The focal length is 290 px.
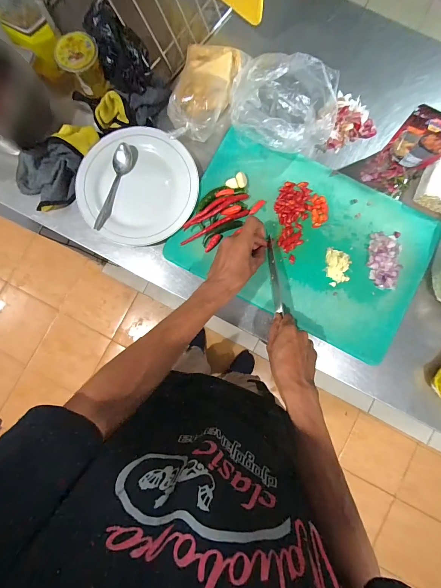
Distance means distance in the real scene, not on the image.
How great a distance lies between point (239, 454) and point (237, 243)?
0.295 meters

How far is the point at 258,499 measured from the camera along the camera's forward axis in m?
0.306

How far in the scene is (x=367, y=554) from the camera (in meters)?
0.314

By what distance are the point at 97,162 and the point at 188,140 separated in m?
0.178

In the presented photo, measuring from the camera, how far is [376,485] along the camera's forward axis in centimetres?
130.3

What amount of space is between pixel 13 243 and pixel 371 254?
5.004ft

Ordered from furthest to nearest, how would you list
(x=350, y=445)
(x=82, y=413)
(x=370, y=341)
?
(x=350, y=445)
(x=370, y=341)
(x=82, y=413)

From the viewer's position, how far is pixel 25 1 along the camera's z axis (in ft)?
1.436

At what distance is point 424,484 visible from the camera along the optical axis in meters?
1.312

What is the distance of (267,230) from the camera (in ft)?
1.727

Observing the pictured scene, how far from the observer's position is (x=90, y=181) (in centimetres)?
53.8

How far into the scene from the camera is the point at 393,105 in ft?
1.829

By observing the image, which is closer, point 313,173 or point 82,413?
point 82,413

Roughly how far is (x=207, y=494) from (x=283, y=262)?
15.00 inches

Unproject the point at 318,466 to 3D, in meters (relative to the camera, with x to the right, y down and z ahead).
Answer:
(0.124, 0.218, 0.364)

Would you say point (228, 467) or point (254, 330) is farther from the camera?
point (254, 330)

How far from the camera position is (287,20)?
54.9 centimetres

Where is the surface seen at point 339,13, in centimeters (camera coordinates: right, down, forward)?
(22.4, -53.0, 54.5)

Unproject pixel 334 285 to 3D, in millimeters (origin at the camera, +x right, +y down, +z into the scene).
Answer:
(209, -16, 528)

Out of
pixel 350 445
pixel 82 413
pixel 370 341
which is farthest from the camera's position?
pixel 350 445

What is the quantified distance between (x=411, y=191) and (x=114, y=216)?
22.67 inches

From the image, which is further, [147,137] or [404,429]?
[404,429]

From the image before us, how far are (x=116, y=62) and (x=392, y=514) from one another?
183.4 centimetres
